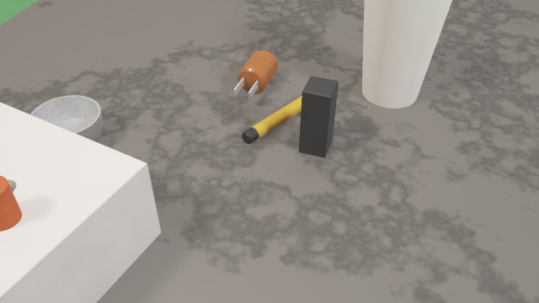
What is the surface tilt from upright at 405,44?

6°

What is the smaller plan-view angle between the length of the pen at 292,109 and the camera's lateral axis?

46°

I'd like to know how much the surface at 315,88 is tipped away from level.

1°

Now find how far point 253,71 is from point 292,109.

48 millimetres

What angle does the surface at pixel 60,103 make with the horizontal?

86°

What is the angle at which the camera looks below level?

41°

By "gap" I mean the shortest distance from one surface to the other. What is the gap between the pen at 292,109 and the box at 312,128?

22 millimetres

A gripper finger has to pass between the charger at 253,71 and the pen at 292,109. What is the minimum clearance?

26 millimetres

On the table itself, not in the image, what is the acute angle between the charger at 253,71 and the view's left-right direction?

70°

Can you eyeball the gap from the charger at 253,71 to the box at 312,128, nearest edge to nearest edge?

58 millimetres

